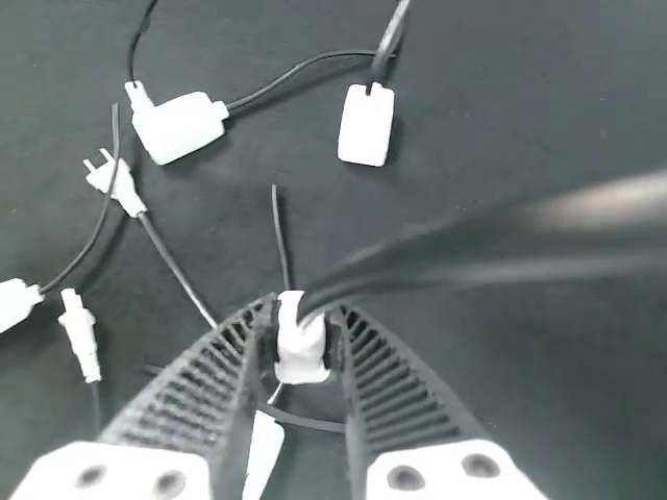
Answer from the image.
Taking depth into account, what's the distance between the white socket block at x=261, y=447 and the black table at x=585, y=365 in millimeters? Answer in a sentence.
A string stretched from the white socket block at x=261, y=447 to the black table at x=585, y=365 would measure 178mm.

need distance the small white connector at x=301, y=352 to the loose two-prong plug at x=122, y=189
In millimeters, please. Answer in a sentence.
In the real scene, the small white connector at x=301, y=352 and the loose two-prong plug at x=122, y=189 are separated by 220mm, point to point.

Need the farther of the bigger socket at x=177, y=124 and the white socket block at x=261, y=447 from the camera. Answer in a sentence.
When the bigger socket at x=177, y=124 and the white socket block at x=261, y=447 are compared by camera distance, the farther is the bigger socket.

Estimate the real-world distance between the lone socket at x=365, y=124 and the bigger socket at x=177, y=124. In millimeters, please. Answer in a sentence.
Taking depth into account, the lone socket at x=365, y=124 and the bigger socket at x=177, y=124 are 116mm apart.

